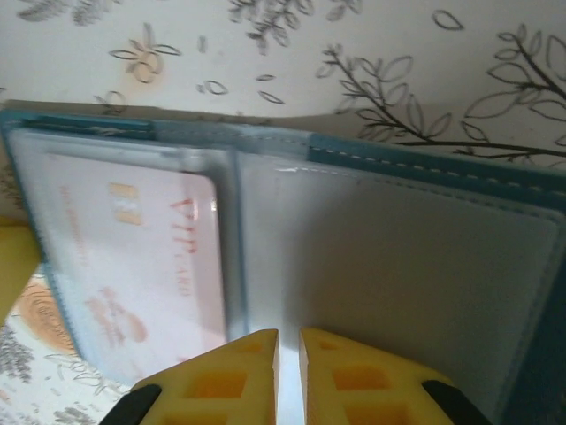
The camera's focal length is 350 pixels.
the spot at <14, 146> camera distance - 0.107 meters
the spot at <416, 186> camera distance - 0.072 meters
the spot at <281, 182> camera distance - 0.081 meters
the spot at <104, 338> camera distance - 0.130 meters
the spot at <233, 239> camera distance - 0.090 meters
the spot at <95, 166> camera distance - 0.096 meters
